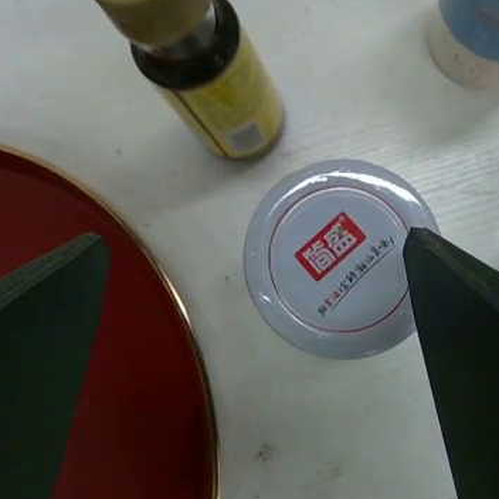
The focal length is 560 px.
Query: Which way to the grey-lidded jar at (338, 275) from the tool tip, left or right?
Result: Right
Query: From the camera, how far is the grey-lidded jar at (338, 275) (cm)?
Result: Approximately 17.0 cm
